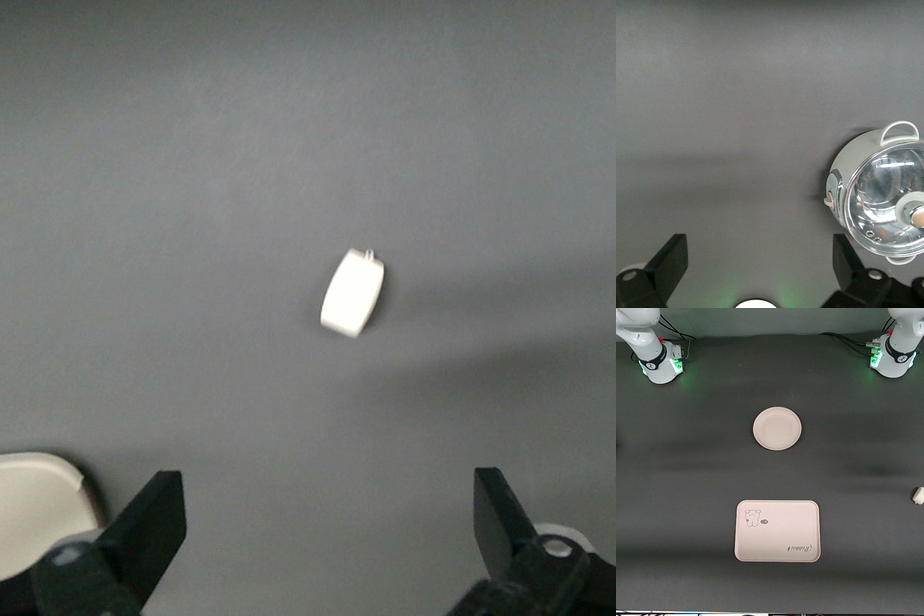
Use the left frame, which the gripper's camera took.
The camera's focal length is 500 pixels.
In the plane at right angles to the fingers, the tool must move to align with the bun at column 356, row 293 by 0.2 inches right and 2.3 inches up.
